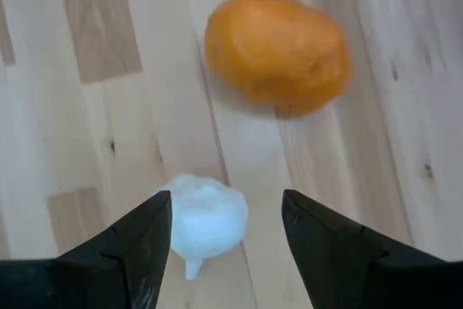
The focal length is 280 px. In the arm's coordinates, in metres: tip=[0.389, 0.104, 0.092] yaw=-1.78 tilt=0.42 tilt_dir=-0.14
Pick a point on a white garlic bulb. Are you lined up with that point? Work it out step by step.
White garlic bulb: pixel (207, 221)
Going straight down, the gripper lands at: (221, 193)
Error right in the image ≈ -0.008 m
Error up in the image ≈ -0.014 m
Image right, in the arm's axes = (cos(yaw), sin(yaw)) = (cos(-1.78), sin(-1.78)) = (-0.208, -0.978)
Image up, in the arm's axes = (-sin(yaw), cos(yaw)) = (0.978, -0.208)
Move = error right × image right + error up × image up = -0.008 × (-0.208, -0.978) + (-0.014) × (0.978, -0.208) = (-0.012, 0.011) m
Goal = tip + move = (0.389, 0.104) + (-0.012, 0.011) = (0.377, 0.115) m
Distance to move = √((-0.012)² + 0.011²) = 0.016 m
Lined up (within 0.02 m)? 0.016 < 0.02, so yes
